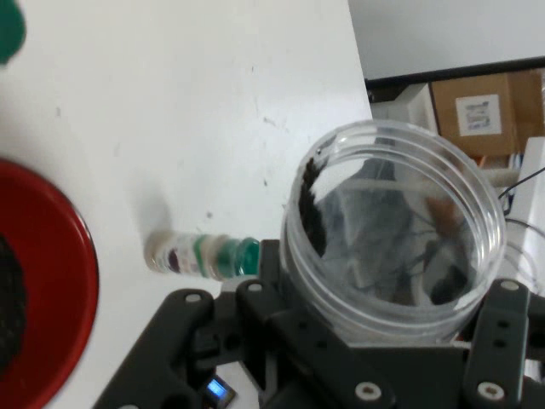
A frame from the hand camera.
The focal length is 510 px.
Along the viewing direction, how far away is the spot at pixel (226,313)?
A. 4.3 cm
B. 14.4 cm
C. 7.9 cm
B. 14.4 cm
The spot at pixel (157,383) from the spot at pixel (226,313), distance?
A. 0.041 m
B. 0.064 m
A. 0.041 m
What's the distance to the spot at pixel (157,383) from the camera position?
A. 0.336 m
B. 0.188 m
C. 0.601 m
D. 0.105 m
D. 0.105 m
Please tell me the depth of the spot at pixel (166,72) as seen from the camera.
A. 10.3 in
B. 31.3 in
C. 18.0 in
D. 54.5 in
C. 18.0 in
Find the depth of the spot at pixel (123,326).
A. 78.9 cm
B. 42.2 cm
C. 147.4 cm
B. 42.2 cm
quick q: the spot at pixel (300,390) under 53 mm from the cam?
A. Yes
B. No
B. No
